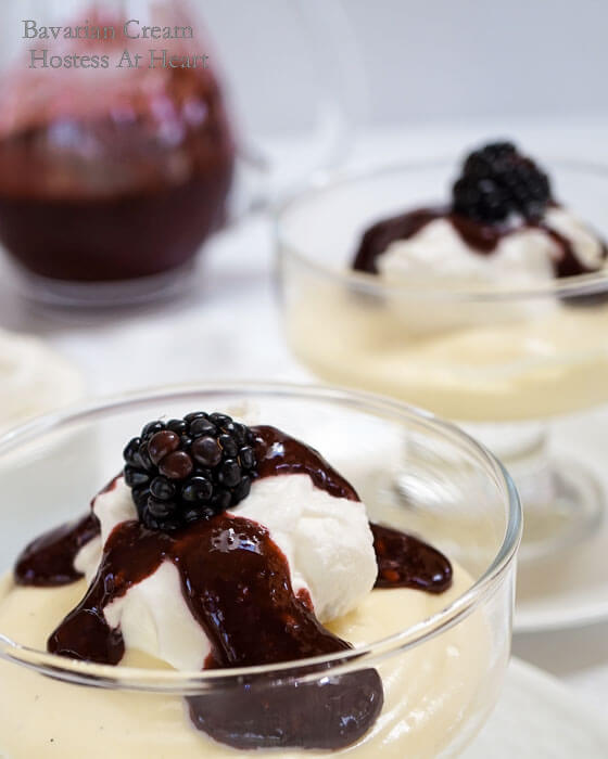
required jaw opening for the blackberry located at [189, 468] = 2.3 cm
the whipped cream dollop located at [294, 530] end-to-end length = 4.9 cm
